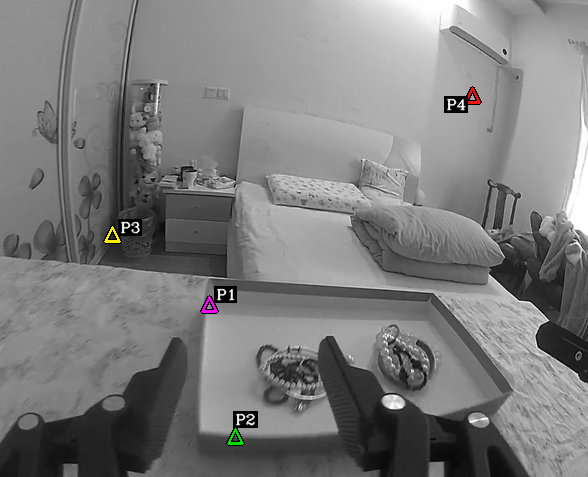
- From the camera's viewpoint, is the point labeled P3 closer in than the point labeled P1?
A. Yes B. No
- B
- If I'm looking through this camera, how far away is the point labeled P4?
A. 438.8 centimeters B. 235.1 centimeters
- B
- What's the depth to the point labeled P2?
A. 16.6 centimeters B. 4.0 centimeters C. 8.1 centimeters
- A
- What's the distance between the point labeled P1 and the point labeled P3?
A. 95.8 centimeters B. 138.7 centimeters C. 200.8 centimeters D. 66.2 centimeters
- C
